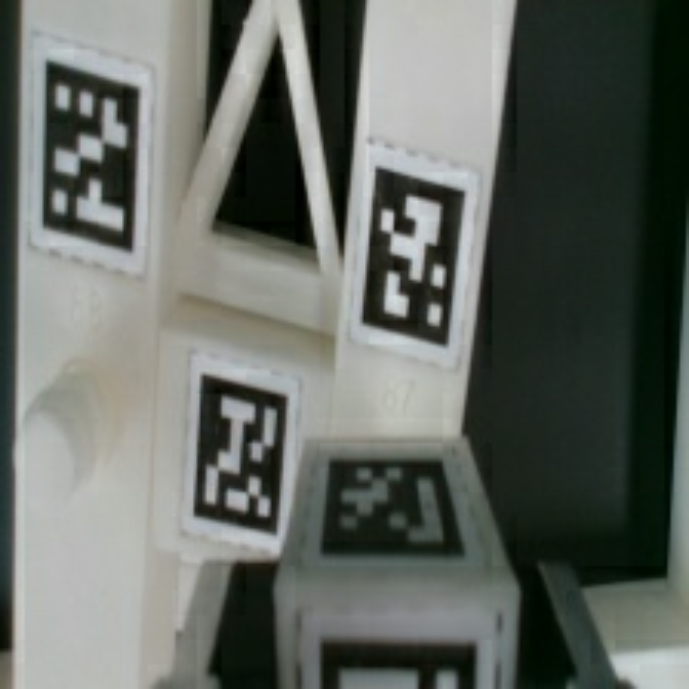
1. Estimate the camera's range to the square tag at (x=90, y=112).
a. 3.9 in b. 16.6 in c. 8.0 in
a.
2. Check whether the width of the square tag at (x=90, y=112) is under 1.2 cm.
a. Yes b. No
b.
